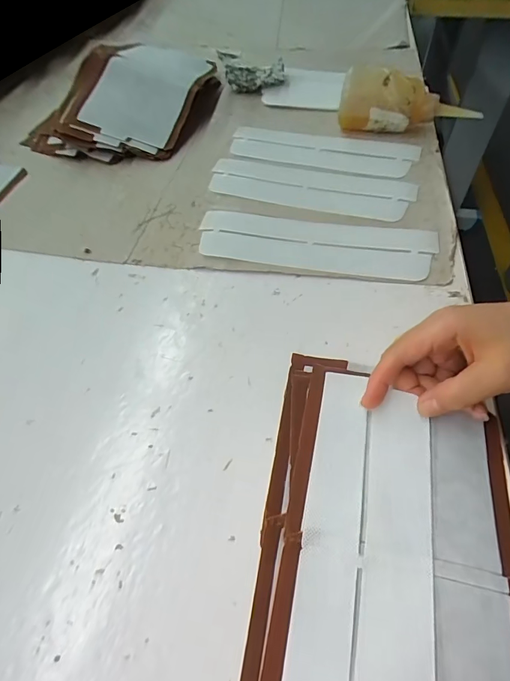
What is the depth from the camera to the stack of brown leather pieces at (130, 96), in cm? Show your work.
Opposite edges: (21, 145), (216, 67)
True size across the line of sight ≈ 27.8 cm
Size in pixels = √((216 − 21)² + (145 − 67)²) = 210 px
Focal length ≈ 390 px
Depth = focal length × true size ÷ size in pixels = 390 × 27.8 ÷ 210 = 51.6 cm
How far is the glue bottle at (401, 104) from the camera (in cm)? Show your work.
Opposite edges: (338, 109), (483, 115)
True size across the line of sight ≈ 17.5 cm
Size in pixels = √((483 − 338)² + (115 − 109)²) = 145 px
Depth = focal length × true size ÷ size in pixels = 390 × 17.5 ÷ 145 = 47.1 cm
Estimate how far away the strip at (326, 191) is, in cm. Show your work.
Opposite edges: (213, 174), (414, 202)
True size across the line of sight ≈ 22.1 cm
Size in pixels = √((414 − 213)² + (202 − 174)²) = 203 px
Depth = focal length × true size ÷ size in pixels = 390 × 22.1 ÷ 203 = 42.5 cm
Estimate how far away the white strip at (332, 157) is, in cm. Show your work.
Opposite edges: (232, 141), (417, 161)
True size across the line of sight ≈ 22.3 cm
Size in pixels = √((417 − 232)² + (161 − 141)²) = 186 px
Depth = focal length × true size ÷ size in pixels = 390 × 22.3 ÷ 186 = 46.8 cm
